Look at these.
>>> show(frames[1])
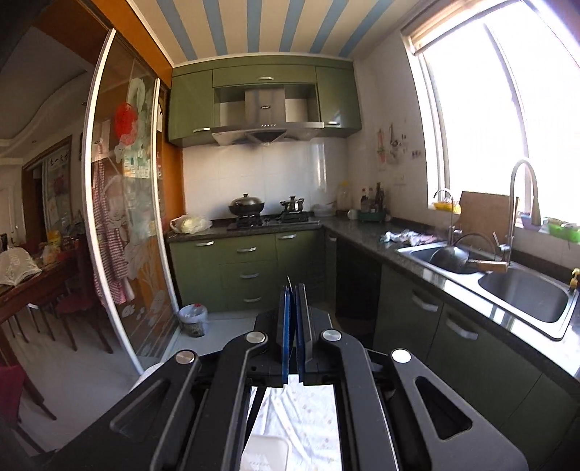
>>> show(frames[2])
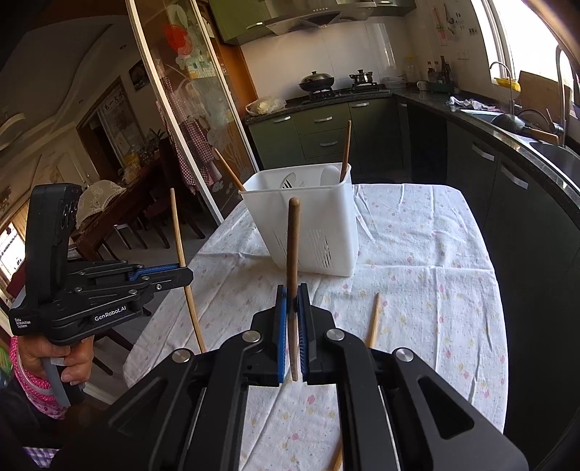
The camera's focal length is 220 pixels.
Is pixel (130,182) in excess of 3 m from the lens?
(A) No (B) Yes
(A) No
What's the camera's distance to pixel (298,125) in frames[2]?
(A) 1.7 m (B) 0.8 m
(A) 1.7 m
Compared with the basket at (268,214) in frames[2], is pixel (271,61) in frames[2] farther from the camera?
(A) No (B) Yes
(B) Yes
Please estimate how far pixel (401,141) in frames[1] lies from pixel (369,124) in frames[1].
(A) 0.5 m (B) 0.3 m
(A) 0.5 m
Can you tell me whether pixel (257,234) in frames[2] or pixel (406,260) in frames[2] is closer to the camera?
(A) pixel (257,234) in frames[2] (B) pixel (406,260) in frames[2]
(B) pixel (406,260) in frames[2]
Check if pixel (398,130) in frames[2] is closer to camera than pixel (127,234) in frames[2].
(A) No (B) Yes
(B) Yes
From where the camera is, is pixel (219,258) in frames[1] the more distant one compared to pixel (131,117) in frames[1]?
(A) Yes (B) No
(A) Yes
